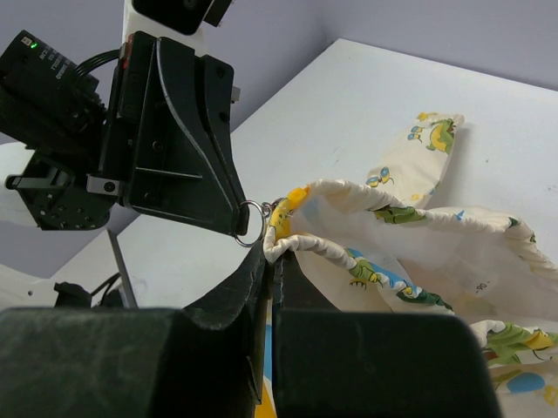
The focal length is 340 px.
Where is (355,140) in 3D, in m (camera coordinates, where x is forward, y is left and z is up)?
(0.597, -0.120, 0.116)

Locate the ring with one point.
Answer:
(250, 224)

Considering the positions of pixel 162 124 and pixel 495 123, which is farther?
pixel 495 123

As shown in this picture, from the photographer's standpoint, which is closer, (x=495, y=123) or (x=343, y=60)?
(x=495, y=123)

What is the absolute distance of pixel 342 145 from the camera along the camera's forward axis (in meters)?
0.604

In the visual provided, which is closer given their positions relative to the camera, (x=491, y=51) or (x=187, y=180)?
(x=187, y=180)

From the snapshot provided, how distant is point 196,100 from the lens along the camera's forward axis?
0.190 m

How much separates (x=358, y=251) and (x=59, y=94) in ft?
0.585

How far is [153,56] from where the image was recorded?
0.187 m

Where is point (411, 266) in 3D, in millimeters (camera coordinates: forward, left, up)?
(193, -70, -34)

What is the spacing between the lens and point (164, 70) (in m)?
0.179

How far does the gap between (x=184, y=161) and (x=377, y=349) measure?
0.530ft

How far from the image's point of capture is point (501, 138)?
1.522 ft

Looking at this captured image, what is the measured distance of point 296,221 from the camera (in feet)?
0.495

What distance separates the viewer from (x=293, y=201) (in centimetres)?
14.0

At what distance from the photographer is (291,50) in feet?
2.693

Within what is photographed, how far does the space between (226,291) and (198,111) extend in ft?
0.412

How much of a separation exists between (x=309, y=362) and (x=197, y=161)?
0.489 feet
